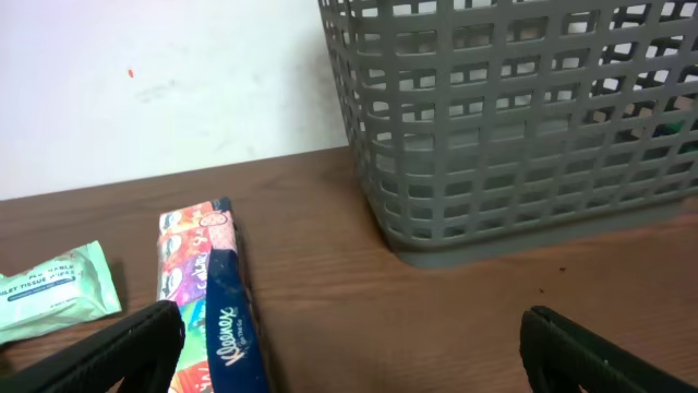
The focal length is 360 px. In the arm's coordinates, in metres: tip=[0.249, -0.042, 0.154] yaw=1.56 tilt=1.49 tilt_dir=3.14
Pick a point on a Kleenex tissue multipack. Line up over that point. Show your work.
Kleenex tissue multipack: pixel (207, 317)
Where the gripper would land: below the picture
Offset right in the picture ≈ -0.109 m
Offset up in the picture ≈ 0.104 m
Picture right, in the arm's axes = (cos(yaw), sin(yaw)) = (cos(1.56), sin(1.56)) = (0.011, 1.000)
Picture up, in the arm's axes = (-sin(yaw), cos(yaw)) = (-1.000, 0.011)
Move = offset right × picture right + offset up × picture up = -0.109 × (0.011, 1.000) + 0.104 × (-1.000, 0.011) = (-0.105, -0.108) m
Target = tip + move = (0.249, -0.042) + (-0.105, -0.108) = (0.144, -0.150) m
Length of the move = √((-0.105)² + (-0.108)²) = 0.151 m
Lined up before the move (within 0.02 m)? 0.151 ≥ 0.02, so no
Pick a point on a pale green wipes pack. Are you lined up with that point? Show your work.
Pale green wipes pack: pixel (55, 286)
Where the gripper would land: below the picture
Offset right in the picture ≈ -0.275 m
Offset up in the picture ≈ 0.161 m
Picture right, in the arm's axes = (cos(yaw), sin(yaw)) = (cos(1.56), sin(1.56)) = (0.011, 1.000)
Picture up, in the arm's axes = (-sin(yaw), cos(yaw)) = (-1.000, 0.011)
Move = offset right × picture right + offset up × picture up = -0.275 × (0.011, 1.000) + 0.161 × (-1.000, 0.011) = (-0.164, -0.273) m
Target = tip + move = (0.249, -0.042) + (-0.164, -0.273) = (0.085, -0.315) m
Length of the move = √((-0.164)² + (-0.273)²) = 0.318 m
Lined up (within 0.02 m)? 0.318 ≥ 0.02, so no
